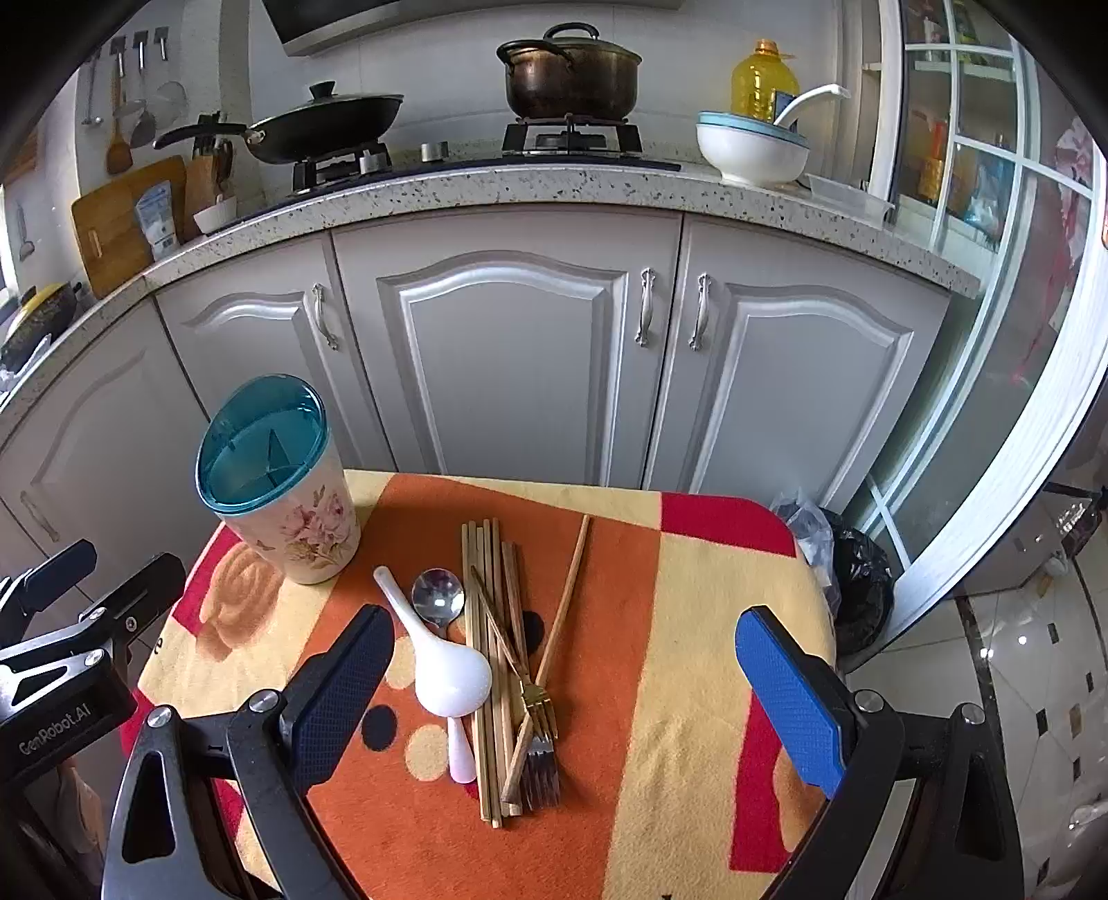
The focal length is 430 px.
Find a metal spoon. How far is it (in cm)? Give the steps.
Position in the image: (436, 592)
Edge pixels: (416, 578), (459, 615)
Size in the image = √((459 - 416)² + (615 - 578)²) = 57 px
Physical size ≈ 4.2 cm
Distance = focal length · physical size / size in the image = 430 · 4.2 / 57 = 31.7 cm
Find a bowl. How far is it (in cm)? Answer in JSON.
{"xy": [752, 151], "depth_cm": 33.0}
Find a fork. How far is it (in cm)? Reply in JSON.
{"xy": [537, 701], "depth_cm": 25.2}
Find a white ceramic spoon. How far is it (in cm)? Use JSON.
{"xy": [451, 673], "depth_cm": 25.6}
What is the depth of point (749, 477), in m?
0.693
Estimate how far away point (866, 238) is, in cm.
34.0
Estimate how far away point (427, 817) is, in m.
0.203
